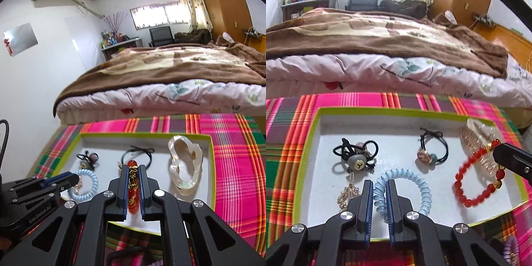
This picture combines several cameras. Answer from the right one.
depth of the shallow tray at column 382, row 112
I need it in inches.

Depth: 8.1 inches.

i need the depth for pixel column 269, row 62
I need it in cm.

That's 36.7 centimeters.

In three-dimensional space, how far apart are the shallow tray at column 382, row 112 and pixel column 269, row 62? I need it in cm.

roughly 49.2 centimeters

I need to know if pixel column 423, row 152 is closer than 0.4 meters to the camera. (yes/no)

yes

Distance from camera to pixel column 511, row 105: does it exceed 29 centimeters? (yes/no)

yes

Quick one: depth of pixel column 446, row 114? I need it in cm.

Its depth is about 22.5 centimeters.

